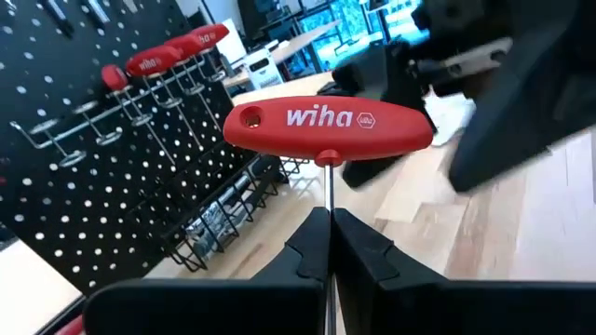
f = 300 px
additional distance the spot at (335, 79) beyond the red T-handled hex key @ (328, 126):
105 mm
lens-to-spot at (178, 191) distance:
412 mm
d(the spot at (335, 79), the red T-handled hex key @ (328, 126)):
117 mm
viewer distance to the spot at (449, 211):
296 mm
the spot at (121, 55) observed depth:
361 mm
